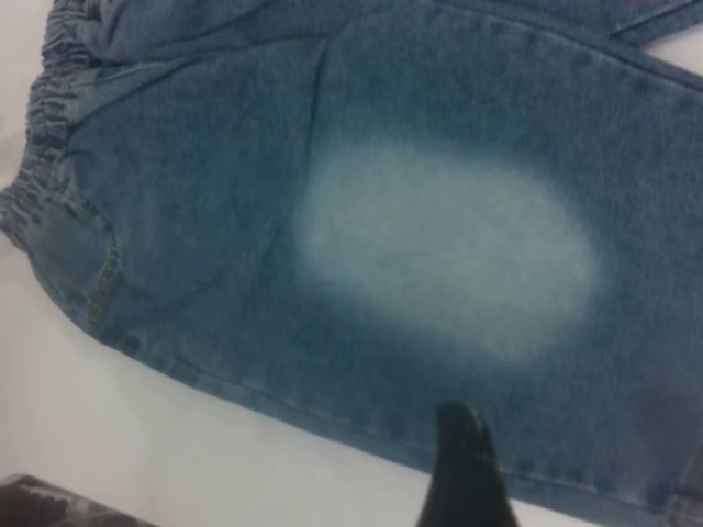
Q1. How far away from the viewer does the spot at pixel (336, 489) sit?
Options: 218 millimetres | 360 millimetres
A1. 360 millimetres

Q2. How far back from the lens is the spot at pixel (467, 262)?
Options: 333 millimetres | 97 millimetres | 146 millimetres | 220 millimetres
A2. 333 millimetres

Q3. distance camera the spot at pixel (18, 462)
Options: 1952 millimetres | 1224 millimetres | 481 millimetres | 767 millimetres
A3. 481 millimetres

